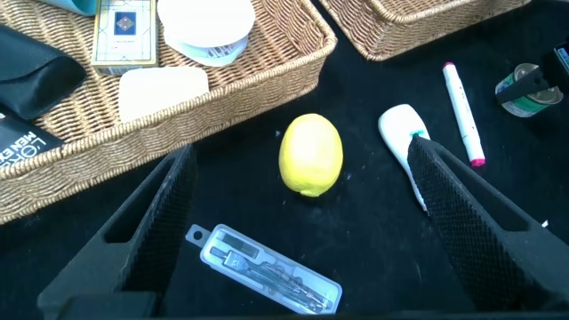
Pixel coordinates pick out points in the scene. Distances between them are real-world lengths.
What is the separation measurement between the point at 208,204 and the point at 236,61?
0.18 meters

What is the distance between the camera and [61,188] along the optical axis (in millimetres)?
243

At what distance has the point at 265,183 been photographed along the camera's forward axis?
0.966 ft

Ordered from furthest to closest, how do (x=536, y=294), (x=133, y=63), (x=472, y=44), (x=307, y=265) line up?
(x=472, y=44)
(x=133, y=63)
(x=307, y=265)
(x=536, y=294)

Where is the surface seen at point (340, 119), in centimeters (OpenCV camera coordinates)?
(7.4, -4.7, 34.3)

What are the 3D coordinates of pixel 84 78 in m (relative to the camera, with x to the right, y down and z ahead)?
(-0.203, -0.084, 0.297)

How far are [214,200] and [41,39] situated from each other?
0.863ft

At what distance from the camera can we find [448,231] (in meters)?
0.09

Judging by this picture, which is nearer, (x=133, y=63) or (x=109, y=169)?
(x=109, y=169)

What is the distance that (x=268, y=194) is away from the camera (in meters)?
0.29

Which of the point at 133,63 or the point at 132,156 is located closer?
the point at 132,156

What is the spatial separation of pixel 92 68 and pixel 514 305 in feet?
1.23

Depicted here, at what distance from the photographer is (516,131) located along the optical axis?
0.38 metres

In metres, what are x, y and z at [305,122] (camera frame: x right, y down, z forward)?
(0.025, -0.034, 0.270)

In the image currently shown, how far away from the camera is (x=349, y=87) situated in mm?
366

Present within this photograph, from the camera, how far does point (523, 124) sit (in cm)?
38.7

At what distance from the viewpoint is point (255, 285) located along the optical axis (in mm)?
243

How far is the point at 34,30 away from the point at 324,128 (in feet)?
1.10

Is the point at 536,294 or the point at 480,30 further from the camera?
the point at 480,30

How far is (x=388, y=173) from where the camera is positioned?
12.68 inches

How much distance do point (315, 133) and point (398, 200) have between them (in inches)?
5.01

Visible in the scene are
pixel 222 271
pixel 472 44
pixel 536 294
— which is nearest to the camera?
pixel 536 294

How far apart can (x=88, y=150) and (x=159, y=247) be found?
0.18 m
